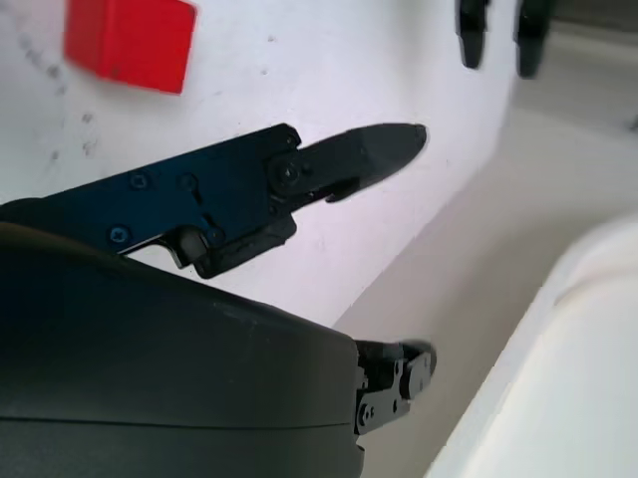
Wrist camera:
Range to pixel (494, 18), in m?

0.595 m.

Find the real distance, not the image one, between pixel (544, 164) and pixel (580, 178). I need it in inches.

4.4 in.

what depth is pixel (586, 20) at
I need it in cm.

132.1 cm.

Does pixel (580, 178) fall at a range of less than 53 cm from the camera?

No.

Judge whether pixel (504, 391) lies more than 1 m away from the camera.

No.

